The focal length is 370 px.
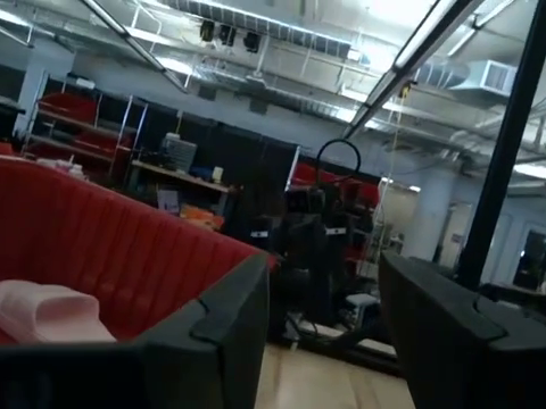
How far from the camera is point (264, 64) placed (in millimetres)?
4725

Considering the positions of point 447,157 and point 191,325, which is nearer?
point 191,325

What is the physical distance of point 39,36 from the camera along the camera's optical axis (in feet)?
16.363

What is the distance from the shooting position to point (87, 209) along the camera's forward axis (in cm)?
60.3

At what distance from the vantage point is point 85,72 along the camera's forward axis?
507.1 centimetres

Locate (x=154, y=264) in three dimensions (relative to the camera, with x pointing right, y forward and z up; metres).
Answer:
(-0.189, 0.597, -0.096)

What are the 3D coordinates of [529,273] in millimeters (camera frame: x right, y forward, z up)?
(3630, 4977, -973)

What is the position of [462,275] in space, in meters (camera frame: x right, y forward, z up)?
(0.386, 0.726, -0.145)

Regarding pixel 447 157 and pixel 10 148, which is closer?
pixel 10 148

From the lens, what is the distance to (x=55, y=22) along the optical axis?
4.945 m

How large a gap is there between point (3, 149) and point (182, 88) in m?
2.904

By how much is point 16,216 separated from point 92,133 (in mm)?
4546

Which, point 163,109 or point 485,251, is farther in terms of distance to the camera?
point 163,109

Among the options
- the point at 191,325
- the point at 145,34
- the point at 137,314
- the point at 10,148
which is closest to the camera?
the point at 191,325

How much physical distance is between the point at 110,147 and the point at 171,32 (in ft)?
5.419

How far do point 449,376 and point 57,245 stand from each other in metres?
0.661

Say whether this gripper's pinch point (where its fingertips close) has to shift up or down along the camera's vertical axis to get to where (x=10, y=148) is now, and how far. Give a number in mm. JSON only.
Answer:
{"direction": "up", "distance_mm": 408}

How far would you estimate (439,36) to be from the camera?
2.212m

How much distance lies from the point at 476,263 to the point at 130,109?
16.359 feet

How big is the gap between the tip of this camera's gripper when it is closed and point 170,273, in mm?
525

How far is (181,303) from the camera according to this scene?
23.34 inches

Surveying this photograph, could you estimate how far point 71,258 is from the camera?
0.605 meters

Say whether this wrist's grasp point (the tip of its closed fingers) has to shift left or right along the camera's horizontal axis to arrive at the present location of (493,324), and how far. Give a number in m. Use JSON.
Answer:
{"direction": "right", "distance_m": 0.022}

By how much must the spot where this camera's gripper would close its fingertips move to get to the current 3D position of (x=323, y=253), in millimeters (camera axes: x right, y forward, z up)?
(74, 538, -67)

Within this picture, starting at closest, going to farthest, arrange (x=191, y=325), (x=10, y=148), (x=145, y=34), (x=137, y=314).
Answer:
1. (x=191, y=325)
2. (x=137, y=314)
3. (x=10, y=148)
4. (x=145, y=34)

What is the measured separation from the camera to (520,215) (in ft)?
16.561

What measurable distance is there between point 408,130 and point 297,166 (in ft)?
6.033
